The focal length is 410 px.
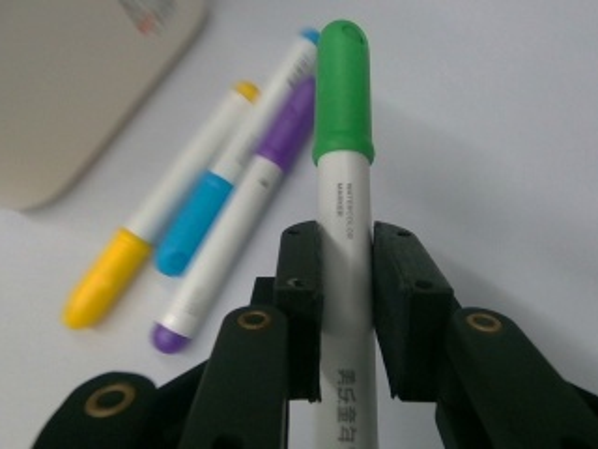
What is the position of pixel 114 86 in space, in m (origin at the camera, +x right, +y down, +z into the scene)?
(-0.089, -0.066, 0.196)

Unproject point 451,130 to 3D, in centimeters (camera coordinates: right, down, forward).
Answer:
(6.8, -4.2, 18.0)

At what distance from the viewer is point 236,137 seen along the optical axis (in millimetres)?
188

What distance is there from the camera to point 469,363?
0.060 meters

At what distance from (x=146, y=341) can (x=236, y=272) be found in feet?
0.160

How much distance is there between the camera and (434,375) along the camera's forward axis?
0.075 m

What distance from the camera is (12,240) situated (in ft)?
0.684

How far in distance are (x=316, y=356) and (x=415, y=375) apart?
19 millimetres

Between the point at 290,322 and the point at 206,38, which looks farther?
the point at 206,38

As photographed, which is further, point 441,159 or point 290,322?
point 441,159

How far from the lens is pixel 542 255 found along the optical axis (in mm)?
154

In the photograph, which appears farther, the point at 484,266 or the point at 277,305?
the point at 484,266

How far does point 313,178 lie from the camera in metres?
0.180

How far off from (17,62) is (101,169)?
0.216 feet

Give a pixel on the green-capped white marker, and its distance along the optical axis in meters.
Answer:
(344,169), 0.106 meters

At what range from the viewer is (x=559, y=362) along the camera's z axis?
0.462 ft

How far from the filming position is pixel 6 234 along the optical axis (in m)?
0.211

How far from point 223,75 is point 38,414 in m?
0.181
